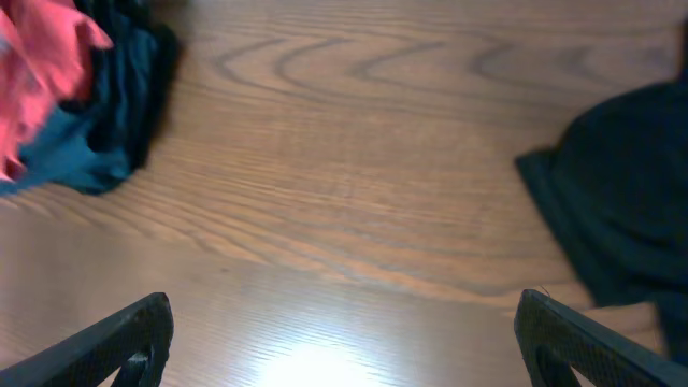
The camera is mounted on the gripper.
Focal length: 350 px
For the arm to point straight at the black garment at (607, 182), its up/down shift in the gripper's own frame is 53 mm down.
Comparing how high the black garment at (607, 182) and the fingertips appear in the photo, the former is higher.
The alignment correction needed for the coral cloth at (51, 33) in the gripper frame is 304 mm left and 72 mm up.
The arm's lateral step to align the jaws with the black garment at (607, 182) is 245 mm right.
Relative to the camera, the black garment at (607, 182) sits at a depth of 319 mm.
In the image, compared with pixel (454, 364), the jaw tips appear higher.
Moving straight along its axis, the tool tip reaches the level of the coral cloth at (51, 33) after 321 mm.
